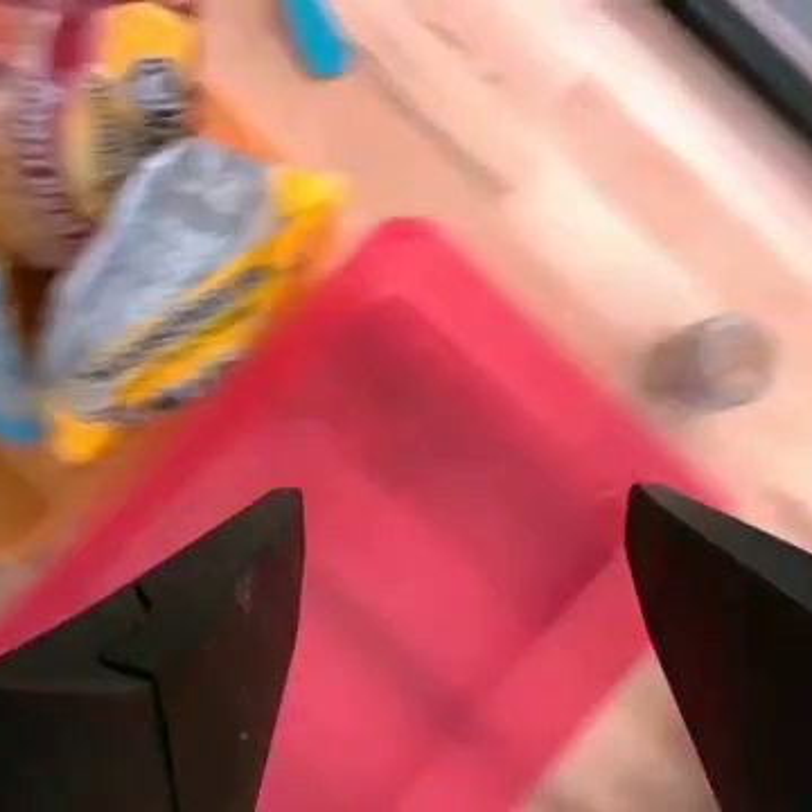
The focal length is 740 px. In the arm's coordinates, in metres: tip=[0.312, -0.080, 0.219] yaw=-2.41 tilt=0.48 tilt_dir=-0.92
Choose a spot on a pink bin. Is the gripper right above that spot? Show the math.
Pink bin: pixel (440, 499)
Going straight down, the gripper lands at: (414, 507)
Gap right in the image ~ 0.012 m
Gap up in the image ~ 0.004 m
Image right, in the arm's axes = (cos(yaw), sin(yaw)) = (cos(-2.41), sin(-2.41)) = (-0.744, -0.668)
Image up, in the arm's axes = (-sin(yaw), cos(yaw)) = (0.668, -0.744)
Move = gap right * image right + gap up * image up = 0.012 * (-0.744, -0.668) + 0.004 * (0.668, -0.744) = (-0.006, -0.011) m
Target = tip + move = (0.312, -0.080) + (-0.006, -0.011) = (0.306, -0.091) m
Length of the move = sqrt((-0.006)**2 + (-0.011)**2) = 0.013 m
Lined up (within 0.02 m)? 0.013 < 0.02, so yes
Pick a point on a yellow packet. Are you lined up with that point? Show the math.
Yellow packet: pixel (179, 283)
Going straight down, the gripper lands at: (414, 507)
Gap right in the image ~ -0.087 m
Gap up in the image ~ 0.080 m
Image right, in the arm's axes = (cos(yaw), sin(yaw)) = (cos(-2.41), sin(-2.41)) = (-0.744, -0.668)
Image up, in the arm's axes = (-sin(yaw), cos(yaw)) = (0.668, -0.744)
Move = gap right * image right + gap up * image up = -0.087 * (-0.744, -0.668) + 0.080 * (0.668, -0.744) = (0.118, -0.001) m
Target = tip + move = (0.312, -0.080) + (0.118, -0.001) = (0.430, -0.081) m
Length of the move = sqrt(0.118**2 + (-0.001)**2) = 0.118 m
Lined up (within 0.02 m)? 0.118 >= 0.02, so no
